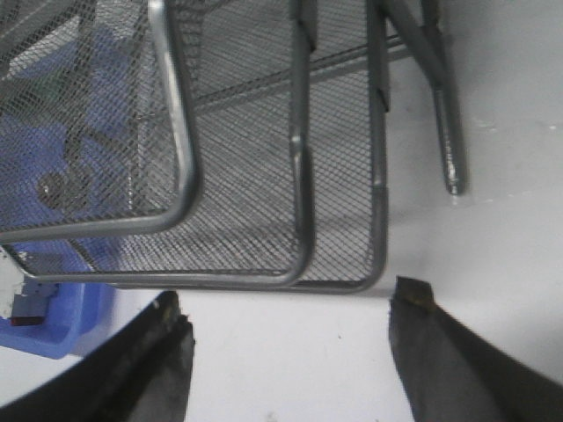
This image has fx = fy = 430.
Q1. Find the depth of the surface at (486, 280). [inches] Tell me briefly.
A1. 8.0 in.

Q2. Find the depth of the surface at (494, 185). [inches] Tell me briefly.
A2. 8.2 in.

Q3. Find the depth of the surface at (85, 296). [inches] Tell me briefly.
A3. 14.5 in.

